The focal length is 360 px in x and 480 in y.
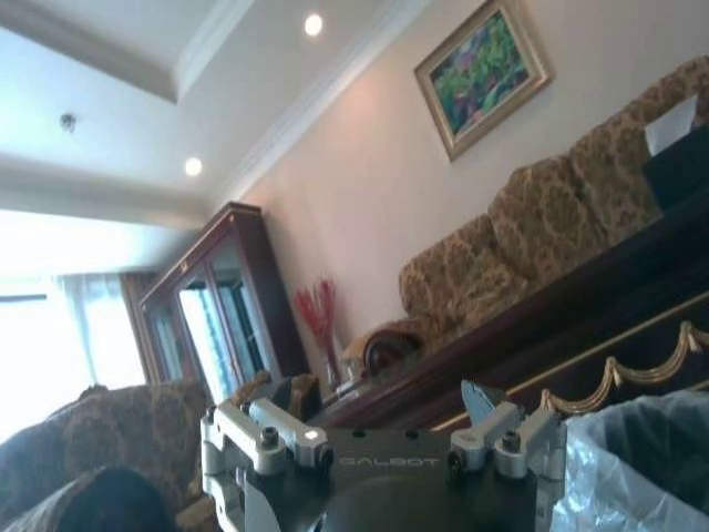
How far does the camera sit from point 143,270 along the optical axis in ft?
13.35

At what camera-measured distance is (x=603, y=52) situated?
2209 mm

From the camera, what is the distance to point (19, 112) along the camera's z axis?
2.41 meters

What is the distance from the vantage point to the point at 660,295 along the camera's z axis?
56.9 cm

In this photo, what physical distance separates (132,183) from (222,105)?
1.09 meters

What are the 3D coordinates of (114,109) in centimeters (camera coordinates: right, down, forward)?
(-184.3, -90.3, 268.4)

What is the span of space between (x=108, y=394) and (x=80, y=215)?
185.1 centimetres

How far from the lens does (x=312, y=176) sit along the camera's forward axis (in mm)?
3260

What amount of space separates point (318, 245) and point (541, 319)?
2710mm

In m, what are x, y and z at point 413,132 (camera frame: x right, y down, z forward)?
(0.411, -0.801, 2.804)

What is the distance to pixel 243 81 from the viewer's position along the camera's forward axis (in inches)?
115.69

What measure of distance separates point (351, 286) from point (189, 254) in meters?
1.63

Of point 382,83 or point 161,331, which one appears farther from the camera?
point 161,331

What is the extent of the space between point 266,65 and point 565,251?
239.7 cm

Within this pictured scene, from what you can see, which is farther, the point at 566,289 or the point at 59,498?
the point at 59,498

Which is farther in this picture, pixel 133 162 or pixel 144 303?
pixel 144 303

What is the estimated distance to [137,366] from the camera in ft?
12.27

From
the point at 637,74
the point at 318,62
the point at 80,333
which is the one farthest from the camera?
the point at 80,333

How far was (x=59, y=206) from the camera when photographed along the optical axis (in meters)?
2.86

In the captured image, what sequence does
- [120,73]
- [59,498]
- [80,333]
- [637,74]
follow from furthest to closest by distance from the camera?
[80,333] → [120,73] → [637,74] → [59,498]

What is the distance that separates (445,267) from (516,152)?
0.77 metres

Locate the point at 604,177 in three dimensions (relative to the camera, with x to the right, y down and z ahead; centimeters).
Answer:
(135.5, -38.5, 200.5)

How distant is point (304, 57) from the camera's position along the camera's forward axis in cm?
294.9
